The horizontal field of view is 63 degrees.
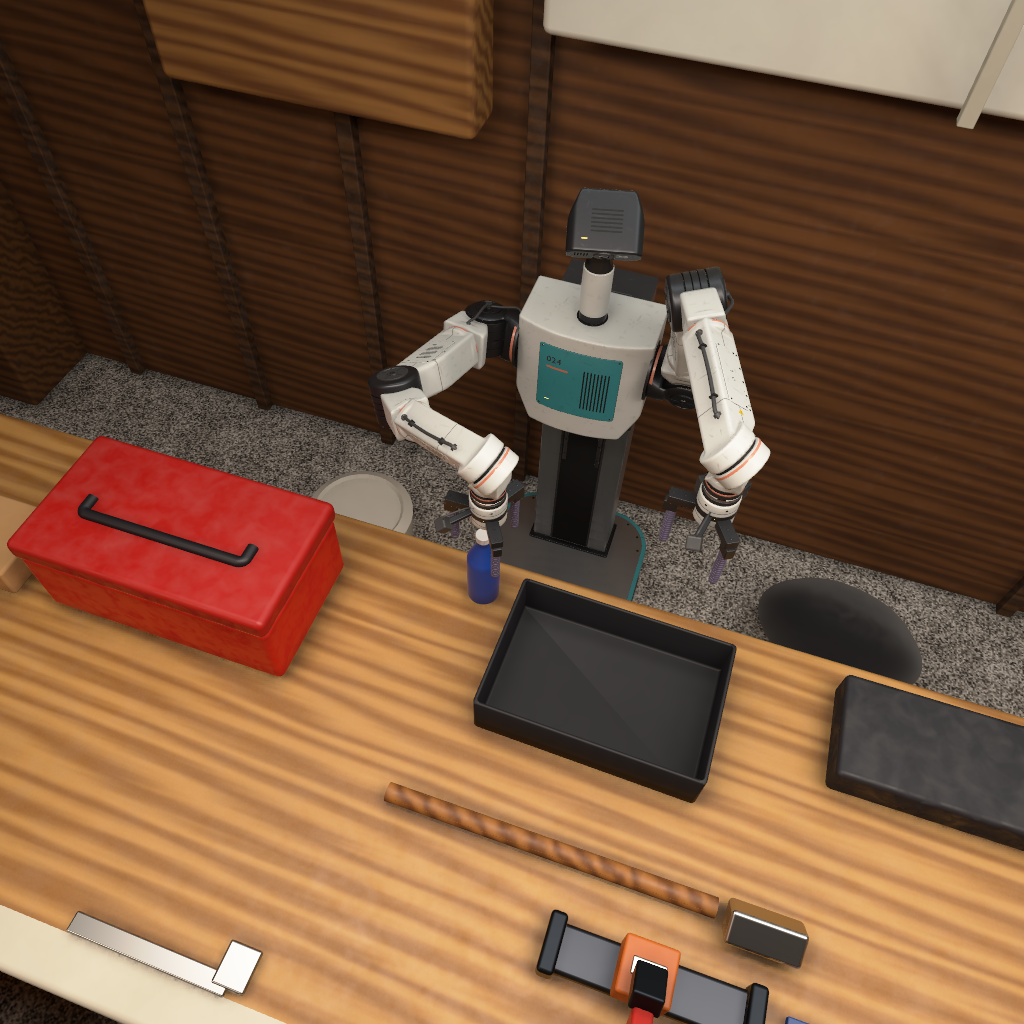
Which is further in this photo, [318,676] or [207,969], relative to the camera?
[318,676]

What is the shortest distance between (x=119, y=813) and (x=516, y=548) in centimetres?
147.7

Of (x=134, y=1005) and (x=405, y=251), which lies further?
(x=405, y=251)

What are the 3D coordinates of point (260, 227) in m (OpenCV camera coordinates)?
(-0.819, -0.926, 2.723)

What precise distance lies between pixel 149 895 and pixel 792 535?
7.719 feet

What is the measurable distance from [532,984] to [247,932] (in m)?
0.492

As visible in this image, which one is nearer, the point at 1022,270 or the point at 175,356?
the point at 1022,270

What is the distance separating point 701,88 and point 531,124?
424mm

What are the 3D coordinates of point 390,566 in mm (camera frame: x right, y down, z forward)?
(-273, 123, 1881)

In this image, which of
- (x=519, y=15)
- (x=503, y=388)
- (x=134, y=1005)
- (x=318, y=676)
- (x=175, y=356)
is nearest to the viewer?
(x=134, y=1005)

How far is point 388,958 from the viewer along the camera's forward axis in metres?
1.411

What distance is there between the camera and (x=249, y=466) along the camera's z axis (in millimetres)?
3253

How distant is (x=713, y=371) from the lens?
131.8cm

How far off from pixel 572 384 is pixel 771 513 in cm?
136.0

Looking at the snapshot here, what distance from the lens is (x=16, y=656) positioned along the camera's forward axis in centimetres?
172.4

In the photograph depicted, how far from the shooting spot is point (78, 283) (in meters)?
3.252

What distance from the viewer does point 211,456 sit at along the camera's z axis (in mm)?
3278

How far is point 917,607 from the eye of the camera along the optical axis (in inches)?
116.31

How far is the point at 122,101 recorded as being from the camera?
2.514m

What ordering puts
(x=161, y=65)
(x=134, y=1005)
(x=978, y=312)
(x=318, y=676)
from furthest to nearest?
(x=161, y=65), (x=978, y=312), (x=318, y=676), (x=134, y=1005)

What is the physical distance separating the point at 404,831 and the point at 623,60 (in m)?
1.756

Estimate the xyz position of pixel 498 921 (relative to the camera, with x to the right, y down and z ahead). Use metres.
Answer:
(-0.023, 0.710, 1.450)

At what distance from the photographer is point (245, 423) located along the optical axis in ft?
11.112
